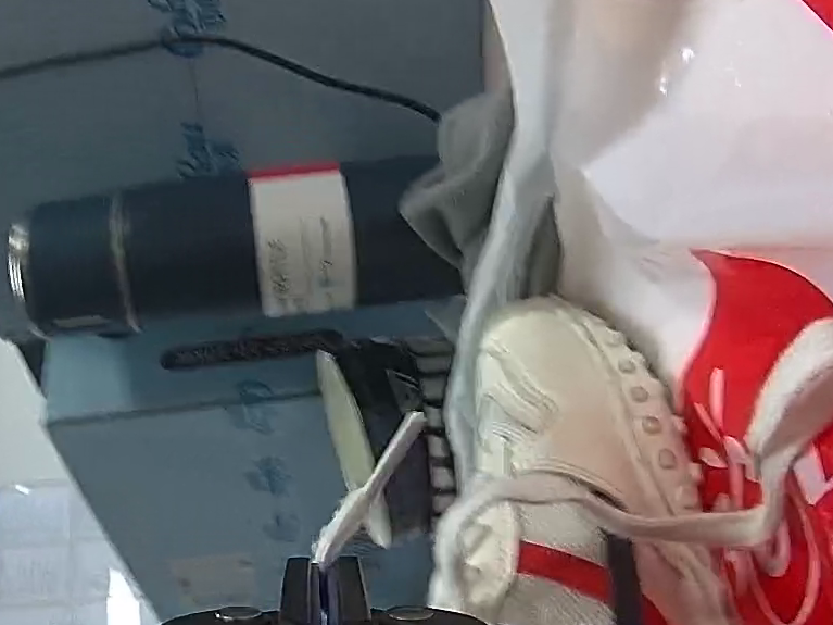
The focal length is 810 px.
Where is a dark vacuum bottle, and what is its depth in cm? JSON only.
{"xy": [285, 242], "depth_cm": 33.7}
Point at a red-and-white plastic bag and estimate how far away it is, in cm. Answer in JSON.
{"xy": [804, 95], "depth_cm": 13.2}
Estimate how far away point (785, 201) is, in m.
0.122
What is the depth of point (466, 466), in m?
0.343
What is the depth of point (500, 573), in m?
0.200
